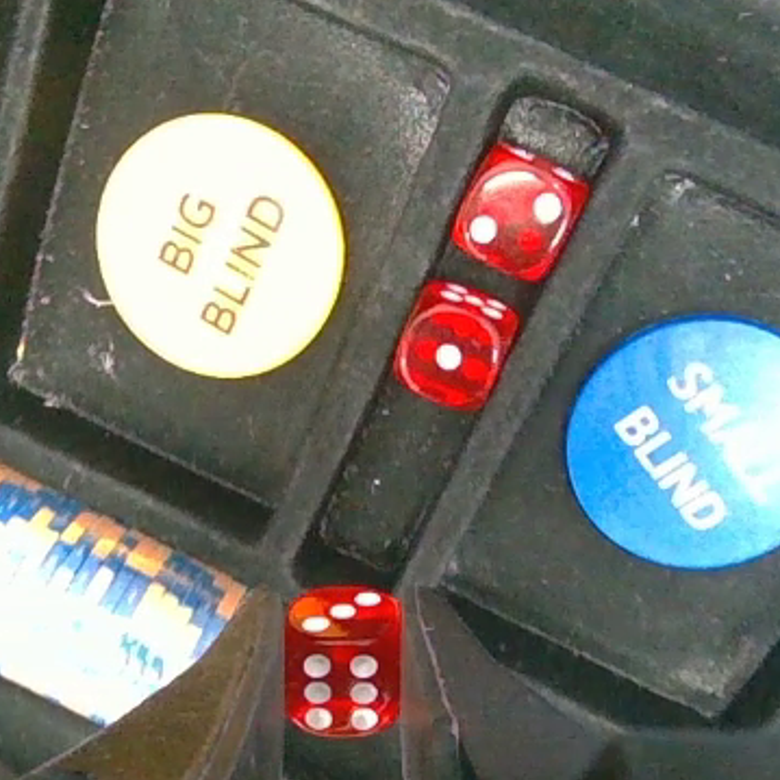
How far away from the viewer does the orange disc @ (216,244) sit? Answer: roughly 17.7 centimeters
Which object has the greater depth, the blue disc @ (705,439) or the small red die? Answer: the blue disc
Ignore everything else; how wide is the orange disc @ (216,244)? Answer: roughly 4.9 centimeters
Can you measure the small red die @ (344,687) to the blue disc @ (705,439)? Answer: roughly 8.1 centimeters
